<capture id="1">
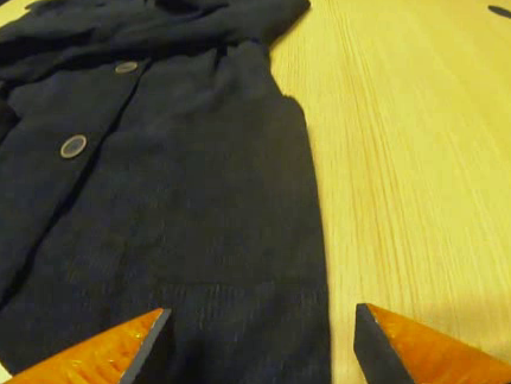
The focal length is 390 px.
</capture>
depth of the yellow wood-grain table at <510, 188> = 9 inches
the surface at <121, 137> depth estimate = 11 inches
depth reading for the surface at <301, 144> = 11 inches
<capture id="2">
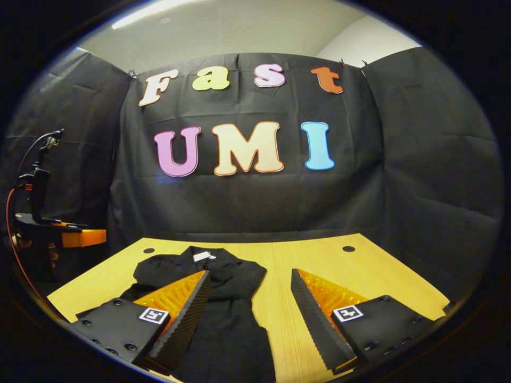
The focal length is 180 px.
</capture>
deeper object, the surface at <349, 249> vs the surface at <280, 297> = The surface at <349, 249>
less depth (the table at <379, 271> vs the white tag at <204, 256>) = The table
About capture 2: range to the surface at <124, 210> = 34 inches
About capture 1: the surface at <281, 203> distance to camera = 9 inches
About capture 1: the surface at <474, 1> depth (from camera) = 22 inches
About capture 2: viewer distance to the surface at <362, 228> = 36 inches
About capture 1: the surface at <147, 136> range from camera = 11 inches
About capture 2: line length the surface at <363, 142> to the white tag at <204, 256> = 42 inches
